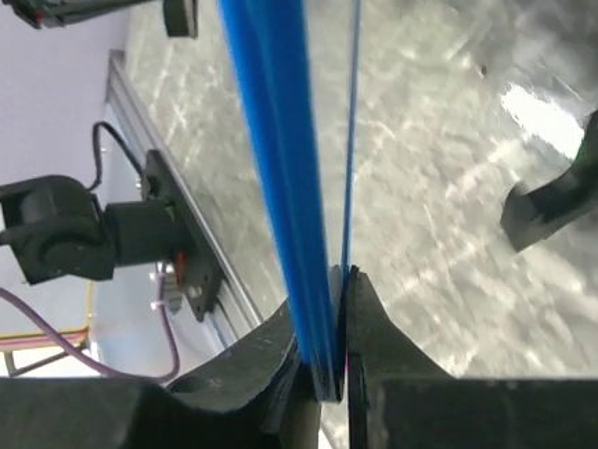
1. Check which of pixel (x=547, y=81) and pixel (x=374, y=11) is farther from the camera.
Pixel (x=374, y=11), it's more distant.
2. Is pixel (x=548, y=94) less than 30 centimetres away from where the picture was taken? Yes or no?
Yes.
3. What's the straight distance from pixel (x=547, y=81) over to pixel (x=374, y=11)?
The distance is about 11.6 centimetres.
